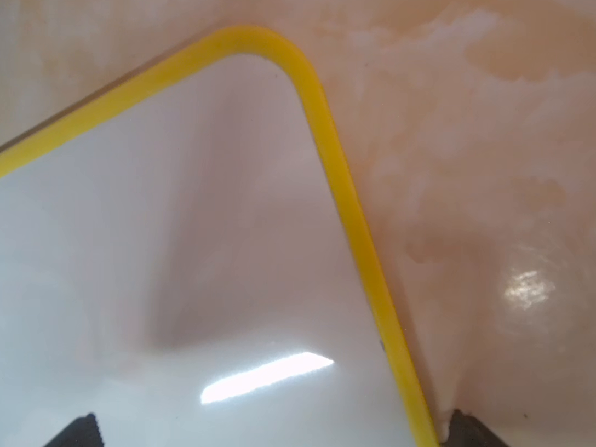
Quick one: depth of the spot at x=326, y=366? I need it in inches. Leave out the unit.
4.3
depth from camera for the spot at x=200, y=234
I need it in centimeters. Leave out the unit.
10.5
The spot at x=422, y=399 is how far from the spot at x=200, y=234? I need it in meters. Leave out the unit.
0.077
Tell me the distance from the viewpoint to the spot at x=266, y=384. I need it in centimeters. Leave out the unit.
11.3
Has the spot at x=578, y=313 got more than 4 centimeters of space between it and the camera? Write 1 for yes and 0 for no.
1
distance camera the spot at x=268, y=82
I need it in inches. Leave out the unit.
3.7
